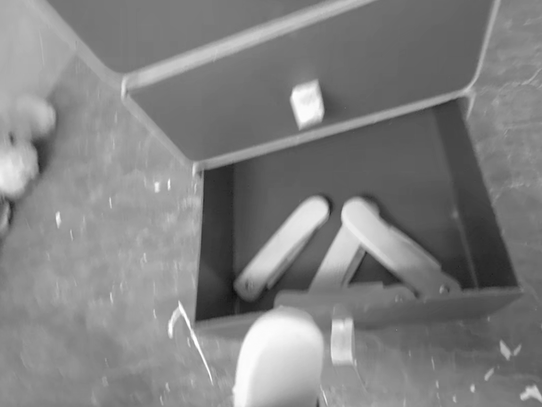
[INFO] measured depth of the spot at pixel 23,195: 42.8 centimeters
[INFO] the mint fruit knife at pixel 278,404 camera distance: 8.6 centimeters
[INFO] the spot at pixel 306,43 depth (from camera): 17.2 centimeters
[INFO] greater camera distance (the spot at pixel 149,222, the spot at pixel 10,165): The spot at pixel 10,165
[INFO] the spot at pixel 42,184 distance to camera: 42.4 centimeters
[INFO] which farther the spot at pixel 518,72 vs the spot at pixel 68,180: The spot at pixel 68,180
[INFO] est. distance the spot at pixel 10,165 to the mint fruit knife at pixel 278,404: 43.5 centimeters
